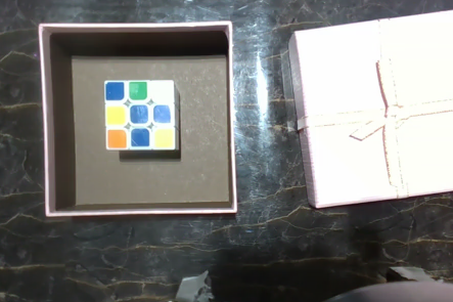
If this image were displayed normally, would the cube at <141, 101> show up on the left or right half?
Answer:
left
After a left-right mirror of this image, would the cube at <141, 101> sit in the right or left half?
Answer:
right
